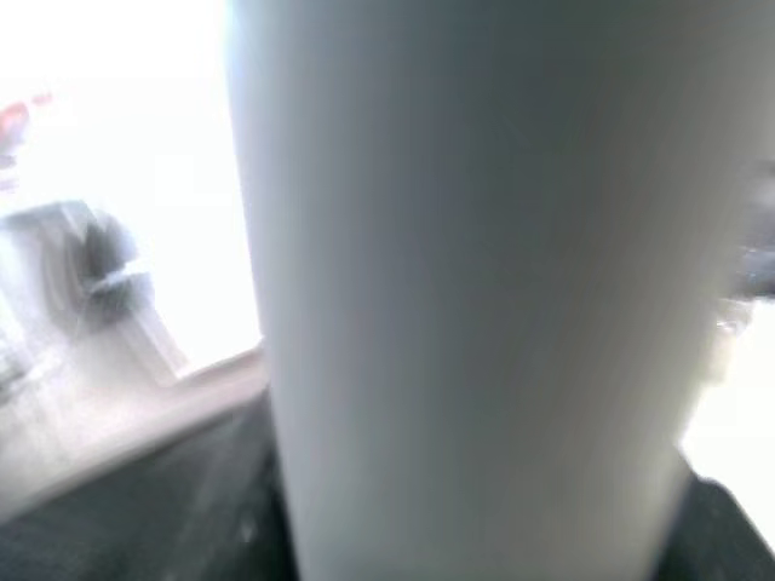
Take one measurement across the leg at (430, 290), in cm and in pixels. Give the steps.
True size ≈ 4.9 cm
Endpoints: (257, 290), (719, 290)
Size in the image = 719 − 257 = 462 px
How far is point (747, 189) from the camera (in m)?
0.046
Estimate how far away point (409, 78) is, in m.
0.039
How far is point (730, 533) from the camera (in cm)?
6.1
